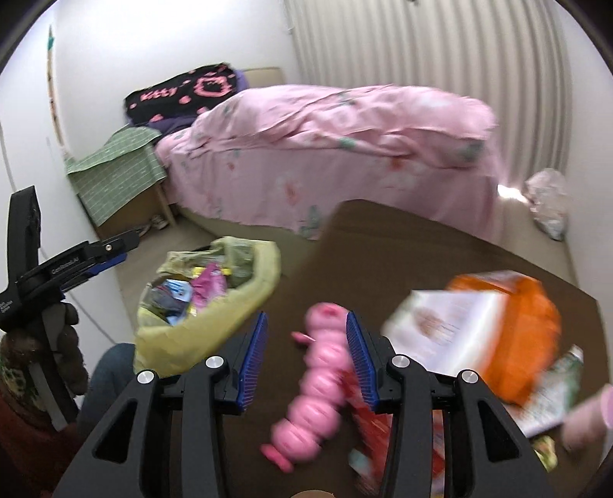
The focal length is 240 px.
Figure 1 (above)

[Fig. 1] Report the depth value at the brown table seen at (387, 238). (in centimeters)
32.2

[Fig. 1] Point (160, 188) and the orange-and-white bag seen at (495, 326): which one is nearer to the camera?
orange-and-white bag seen at (495, 326)

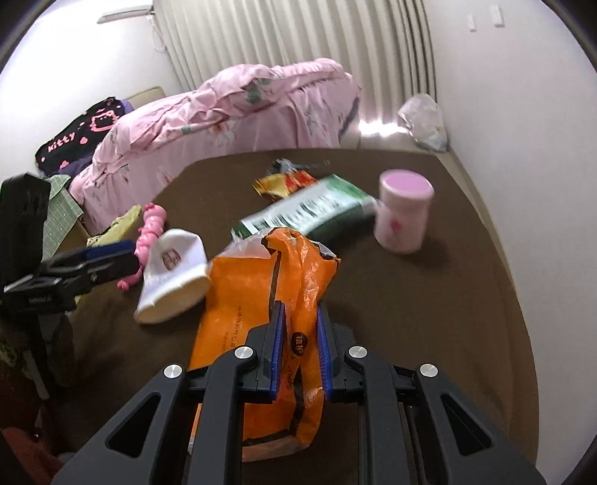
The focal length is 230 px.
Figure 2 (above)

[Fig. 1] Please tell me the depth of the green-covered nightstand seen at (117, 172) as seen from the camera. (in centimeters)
111.2

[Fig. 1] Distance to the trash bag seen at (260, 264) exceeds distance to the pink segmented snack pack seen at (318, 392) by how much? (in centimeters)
13.7

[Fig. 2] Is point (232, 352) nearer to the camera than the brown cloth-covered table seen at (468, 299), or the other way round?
point (232, 352)

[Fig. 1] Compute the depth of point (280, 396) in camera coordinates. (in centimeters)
16.7

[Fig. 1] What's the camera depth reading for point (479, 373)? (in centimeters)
10.5

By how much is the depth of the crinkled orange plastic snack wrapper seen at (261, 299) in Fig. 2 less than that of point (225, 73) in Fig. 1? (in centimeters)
148.7

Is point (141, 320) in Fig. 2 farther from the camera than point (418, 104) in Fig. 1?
No.

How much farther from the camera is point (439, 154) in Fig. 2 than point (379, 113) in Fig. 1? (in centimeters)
95.8

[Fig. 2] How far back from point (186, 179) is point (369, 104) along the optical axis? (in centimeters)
138.8

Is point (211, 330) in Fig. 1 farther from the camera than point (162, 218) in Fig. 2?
No.

